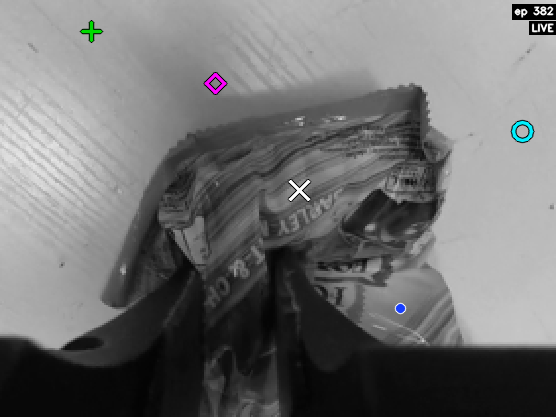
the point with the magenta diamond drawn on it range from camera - 5.4 inches
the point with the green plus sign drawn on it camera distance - 4.9 inches
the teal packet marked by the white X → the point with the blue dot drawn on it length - 2.0 inches
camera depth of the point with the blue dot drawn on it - 5.7 inches
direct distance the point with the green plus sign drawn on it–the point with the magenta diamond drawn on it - 1.4 inches
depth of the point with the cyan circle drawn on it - 6.4 inches
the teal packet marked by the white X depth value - 5.1 inches
